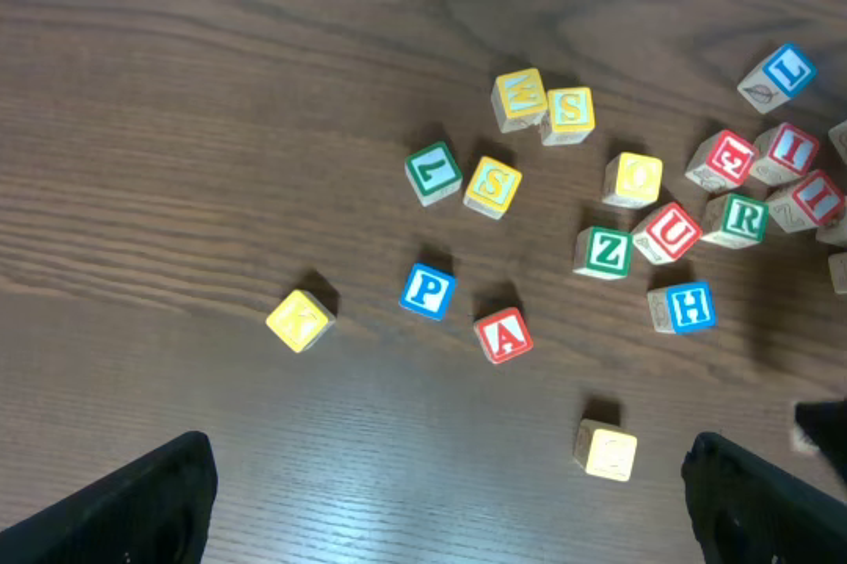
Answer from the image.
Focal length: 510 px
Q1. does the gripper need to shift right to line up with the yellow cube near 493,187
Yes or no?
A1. Yes

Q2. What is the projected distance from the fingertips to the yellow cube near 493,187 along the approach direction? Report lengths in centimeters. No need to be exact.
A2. 26 cm

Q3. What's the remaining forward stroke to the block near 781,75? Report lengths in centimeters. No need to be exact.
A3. 31 cm

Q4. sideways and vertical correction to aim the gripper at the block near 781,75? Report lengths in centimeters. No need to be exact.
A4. 24 cm right and 5 cm up

